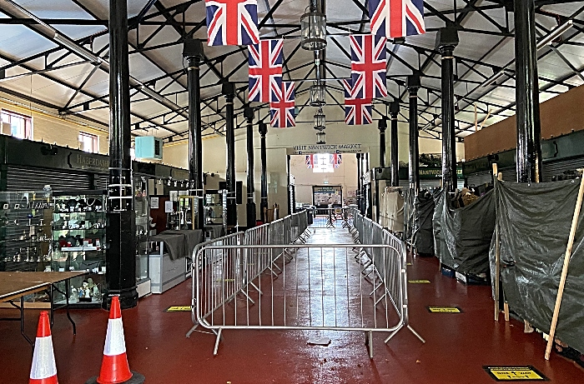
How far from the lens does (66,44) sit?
415 inches

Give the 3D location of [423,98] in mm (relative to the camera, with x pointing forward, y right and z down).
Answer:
(26234, 7412, -5271)

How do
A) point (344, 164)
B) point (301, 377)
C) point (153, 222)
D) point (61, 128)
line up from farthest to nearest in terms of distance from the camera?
1. point (344, 164)
2. point (61, 128)
3. point (153, 222)
4. point (301, 377)

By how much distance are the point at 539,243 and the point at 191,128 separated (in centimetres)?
954

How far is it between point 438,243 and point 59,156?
9767 millimetres

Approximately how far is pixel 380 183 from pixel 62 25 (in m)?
15.4

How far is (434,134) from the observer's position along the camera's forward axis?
1273 inches

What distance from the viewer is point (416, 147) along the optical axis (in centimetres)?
1769

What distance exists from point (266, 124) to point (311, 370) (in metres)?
25.3

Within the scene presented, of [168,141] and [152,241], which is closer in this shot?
[152,241]

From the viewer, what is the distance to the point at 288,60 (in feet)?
72.6

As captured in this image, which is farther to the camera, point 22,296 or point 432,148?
point 432,148

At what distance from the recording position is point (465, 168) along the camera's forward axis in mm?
20219

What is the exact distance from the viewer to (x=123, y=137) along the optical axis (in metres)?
7.91

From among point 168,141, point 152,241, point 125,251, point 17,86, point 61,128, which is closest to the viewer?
point 125,251

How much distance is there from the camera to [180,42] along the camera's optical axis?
13648 millimetres

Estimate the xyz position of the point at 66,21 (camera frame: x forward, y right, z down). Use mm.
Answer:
(11070, -5372, -4071)

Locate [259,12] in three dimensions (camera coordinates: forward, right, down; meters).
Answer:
(15.64, -1.08, -6.06)

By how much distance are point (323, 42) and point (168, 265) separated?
17.6ft

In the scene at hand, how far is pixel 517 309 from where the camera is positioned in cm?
584

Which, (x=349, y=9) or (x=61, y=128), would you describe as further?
(x=61, y=128)

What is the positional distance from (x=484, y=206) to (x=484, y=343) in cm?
345

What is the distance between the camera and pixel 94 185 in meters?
14.2
